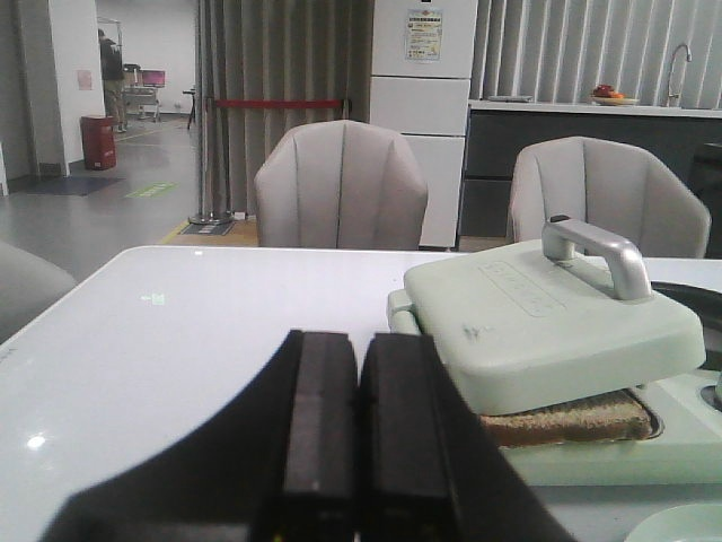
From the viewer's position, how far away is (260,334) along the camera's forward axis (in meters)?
0.626

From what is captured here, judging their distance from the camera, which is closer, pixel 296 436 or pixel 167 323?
pixel 296 436

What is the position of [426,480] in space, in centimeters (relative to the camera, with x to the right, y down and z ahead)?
(0.8, 3.0, 7.2)

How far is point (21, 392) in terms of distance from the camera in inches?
19.57

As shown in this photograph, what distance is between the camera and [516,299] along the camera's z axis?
1.405 feet

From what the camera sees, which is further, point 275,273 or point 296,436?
point 275,273

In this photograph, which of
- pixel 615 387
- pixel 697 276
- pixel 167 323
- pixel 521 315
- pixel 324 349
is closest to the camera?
pixel 324 349

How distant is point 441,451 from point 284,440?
0.87 inches

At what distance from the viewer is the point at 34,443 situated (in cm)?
43.1

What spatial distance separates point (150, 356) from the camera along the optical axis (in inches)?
22.43

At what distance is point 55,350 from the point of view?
1.879ft

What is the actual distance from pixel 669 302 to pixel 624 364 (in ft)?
0.219

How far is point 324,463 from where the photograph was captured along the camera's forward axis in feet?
0.249

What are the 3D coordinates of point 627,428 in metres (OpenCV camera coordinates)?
(0.166, 0.114, 0.349)

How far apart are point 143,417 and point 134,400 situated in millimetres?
30

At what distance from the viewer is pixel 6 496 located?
1.230 feet

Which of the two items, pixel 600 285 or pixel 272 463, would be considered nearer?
pixel 272 463

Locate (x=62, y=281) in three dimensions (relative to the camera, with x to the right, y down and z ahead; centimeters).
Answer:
(-40.5, 4.8, 75.4)

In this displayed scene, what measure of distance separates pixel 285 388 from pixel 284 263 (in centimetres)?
79.2

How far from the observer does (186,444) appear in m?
0.074

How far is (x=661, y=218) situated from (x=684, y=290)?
872 millimetres

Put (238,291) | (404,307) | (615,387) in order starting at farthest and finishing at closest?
(238,291) → (404,307) → (615,387)

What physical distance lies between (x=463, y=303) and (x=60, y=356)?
40.9 cm
